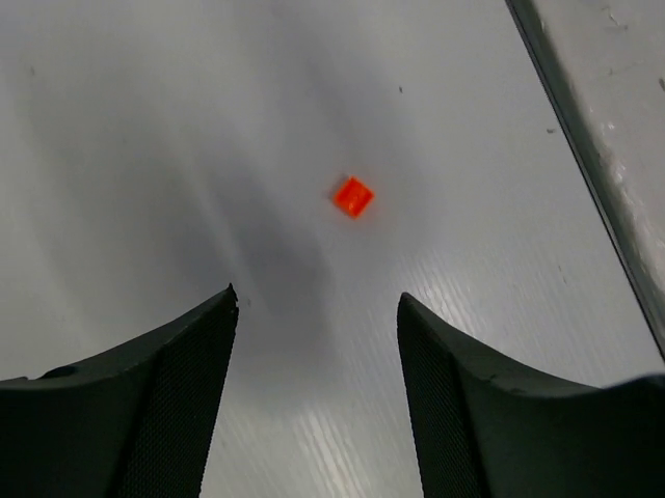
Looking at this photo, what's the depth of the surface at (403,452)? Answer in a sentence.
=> The camera sees the surface at (403,452) at a depth of 21.7cm.
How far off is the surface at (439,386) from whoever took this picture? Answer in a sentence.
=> The depth at the surface at (439,386) is 9.1cm.
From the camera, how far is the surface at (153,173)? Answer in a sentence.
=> The camera sees the surface at (153,173) at a depth of 20.8cm.
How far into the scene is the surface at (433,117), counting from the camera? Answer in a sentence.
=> Looking through the camera, the surface at (433,117) is about 21.8cm away.
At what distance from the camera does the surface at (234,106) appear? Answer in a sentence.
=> Seen from the camera, the surface at (234,106) lies at a depth of 21.1cm.
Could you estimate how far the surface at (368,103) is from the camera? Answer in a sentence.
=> As far as I can tell, the surface at (368,103) is 21.6cm from the camera.
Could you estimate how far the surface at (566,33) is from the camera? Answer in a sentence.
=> From where the picture was taken, the surface at (566,33) is about 21.7cm away.
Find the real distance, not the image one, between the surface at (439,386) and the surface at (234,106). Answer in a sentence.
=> Going straight from the surface at (439,386) to the surface at (234,106) covers 17.7cm.
